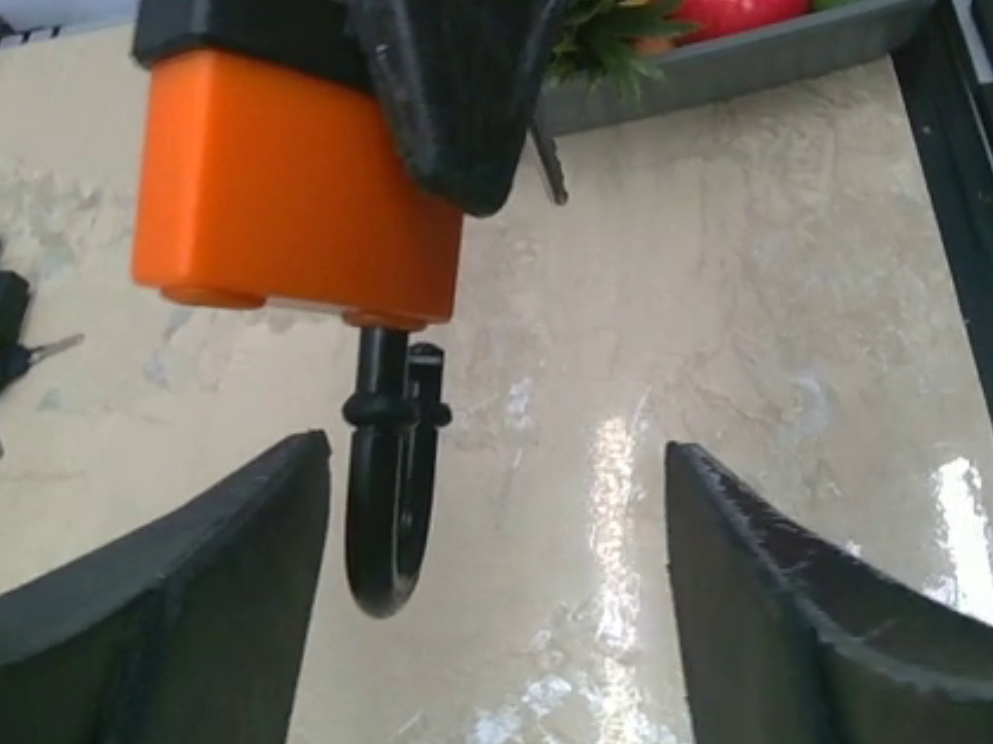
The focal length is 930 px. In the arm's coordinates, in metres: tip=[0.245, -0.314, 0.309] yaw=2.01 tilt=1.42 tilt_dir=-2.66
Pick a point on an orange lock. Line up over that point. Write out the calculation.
Orange lock: at (280, 195)
Where the gripper would land: (494, 468)
Error right in the picture: about -0.005 m
Error up in the picture: about 0.008 m
Picture right, in the arm's axes = (cos(yaw), sin(yaw)) = (cos(2.01), sin(2.01)) = (-0.425, 0.905)
Picture up, in the arm's axes = (-sin(yaw), cos(yaw)) = (-0.905, -0.425)
Move = error right * picture right + error up * picture up = -0.005 * (-0.425, 0.905) + 0.008 * (-0.905, -0.425) = (-0.005, -0.008) m
Goal = tip + move = (0.245, -0.314) + (-0.005, -0.008) = (0.240, -0.322) m
Distance to move = sqrt((-0.005)^2 + (-0.008)^2) = 0.009 m
Already lined up (within 0.02 m)? 0.009 < 0.02, so yes
